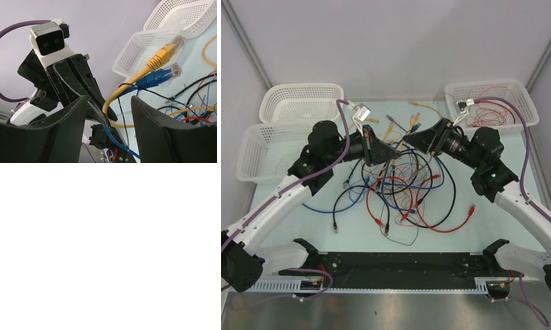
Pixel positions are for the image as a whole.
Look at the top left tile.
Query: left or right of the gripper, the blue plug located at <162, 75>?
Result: Looks like right.
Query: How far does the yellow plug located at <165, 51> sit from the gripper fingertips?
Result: 2.9 inches in a straight line.
